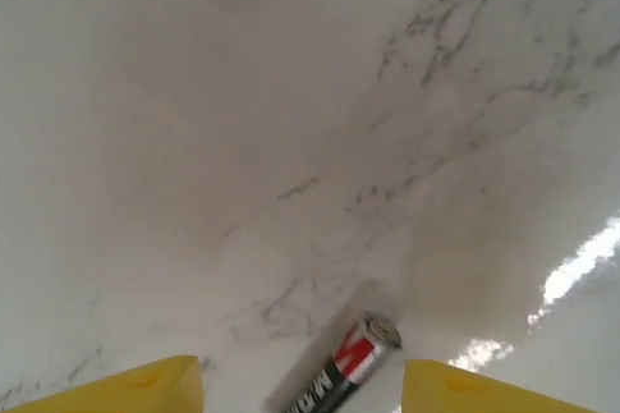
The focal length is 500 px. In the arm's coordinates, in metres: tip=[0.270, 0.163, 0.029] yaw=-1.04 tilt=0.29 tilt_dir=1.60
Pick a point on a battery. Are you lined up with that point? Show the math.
Battery: at (372, 338)
Spot straight below the gripper: (326, 329)
Offset right in the image ≈ 0.011 m
Offset up in the image ≈ 0.003 m
Image right, in the arm's axes = (cos(yaw), sin(yaw)) = (cos(-1.04), sin(-1.04)) = (0.506, -0.862)
Image up, in the arm's axes = (-sin(yaw), cos(yaw)) = (0.862, 0.506)
Move = offset right × image right + offset up × image up = 0.011 × (0.506, -0.862) + 0.003 × (0.862, 0.506) = (0.008, -0.008) m
Goal = tip + move = (0.270, 0.163) + (0.008, -0.008) = (0.278, 0.155) m
Length of the move = √(0.008² + (-0.008)²) = 0.011 m
Lined up (within 0.02 m)? 0.011 < 0.02, so yes
